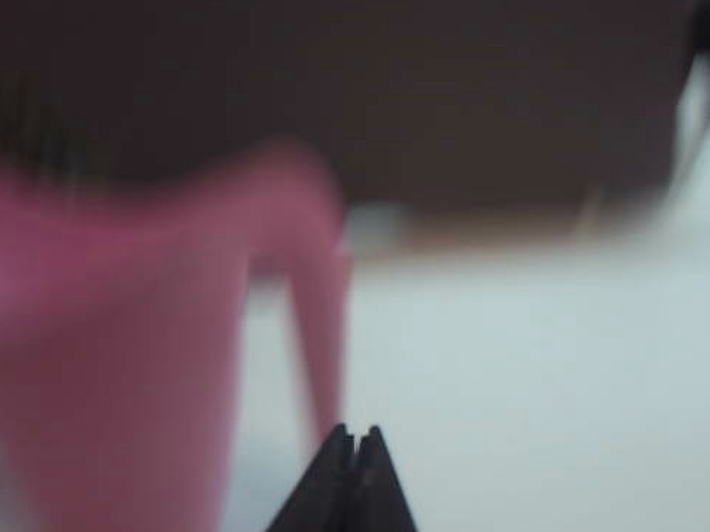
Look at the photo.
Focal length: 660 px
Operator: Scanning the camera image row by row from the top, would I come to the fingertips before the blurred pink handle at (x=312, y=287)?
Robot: No.
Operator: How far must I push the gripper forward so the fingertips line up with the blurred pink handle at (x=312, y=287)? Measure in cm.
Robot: 19.6 cm forward.
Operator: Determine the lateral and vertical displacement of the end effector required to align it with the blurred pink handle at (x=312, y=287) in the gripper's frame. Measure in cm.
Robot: Move the gripper 4.9 cm to the left and 13.1 cm down.
